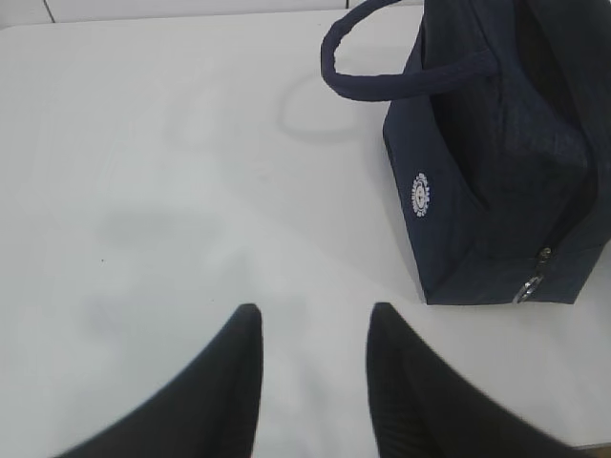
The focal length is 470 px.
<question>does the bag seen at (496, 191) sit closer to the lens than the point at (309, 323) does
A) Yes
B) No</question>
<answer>A)</answer>
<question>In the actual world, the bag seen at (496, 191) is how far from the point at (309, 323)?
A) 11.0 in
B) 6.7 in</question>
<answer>B)</answer>
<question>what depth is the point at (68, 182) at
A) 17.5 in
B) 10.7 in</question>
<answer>A)</answer>
